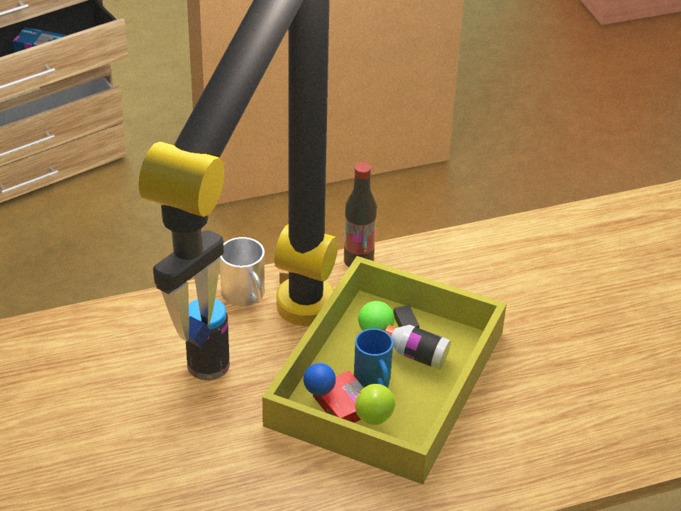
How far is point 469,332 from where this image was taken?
2665 mm

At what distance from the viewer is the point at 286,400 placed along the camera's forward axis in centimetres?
242.9

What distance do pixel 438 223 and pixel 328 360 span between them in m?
1.409

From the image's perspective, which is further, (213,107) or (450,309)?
(450,309)

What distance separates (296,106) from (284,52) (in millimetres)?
1390

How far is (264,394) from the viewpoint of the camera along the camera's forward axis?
2438mm

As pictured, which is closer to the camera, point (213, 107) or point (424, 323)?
point (213, 107)

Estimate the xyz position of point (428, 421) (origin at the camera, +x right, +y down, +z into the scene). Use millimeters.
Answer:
(154, 290, 2497)

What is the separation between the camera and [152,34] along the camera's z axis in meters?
4.623

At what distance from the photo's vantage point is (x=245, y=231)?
12.822 ft

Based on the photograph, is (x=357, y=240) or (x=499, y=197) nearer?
(x=357, y=240)

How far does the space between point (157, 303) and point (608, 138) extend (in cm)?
198.7

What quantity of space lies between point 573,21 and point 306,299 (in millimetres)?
2409

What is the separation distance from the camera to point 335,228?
3.927 metres

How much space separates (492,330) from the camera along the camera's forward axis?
2.570 metres

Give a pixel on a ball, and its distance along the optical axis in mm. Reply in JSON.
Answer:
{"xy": [376, 316], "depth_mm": 2605}

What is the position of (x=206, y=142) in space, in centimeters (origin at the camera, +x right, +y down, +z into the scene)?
(-18.7, -15.8, 200.1)

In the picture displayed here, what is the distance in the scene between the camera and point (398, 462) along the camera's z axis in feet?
7.833
